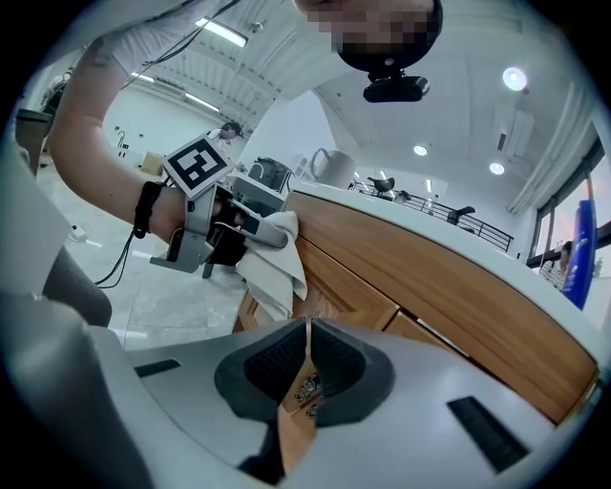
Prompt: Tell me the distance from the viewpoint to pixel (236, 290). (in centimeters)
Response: 99.7 centimeters

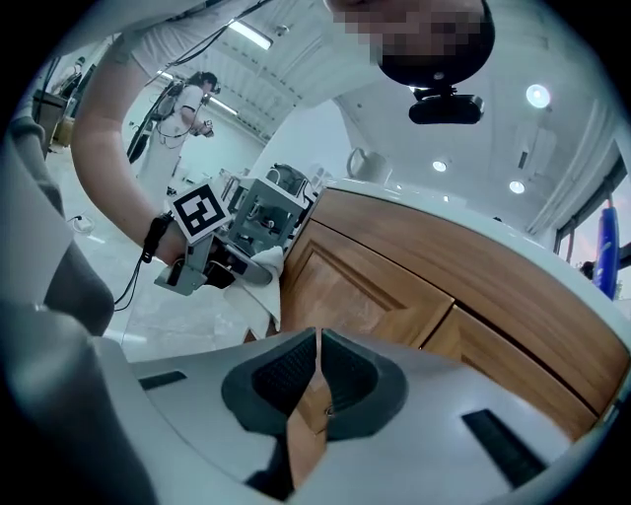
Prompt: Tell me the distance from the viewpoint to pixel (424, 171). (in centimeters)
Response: 549.0 centimeters

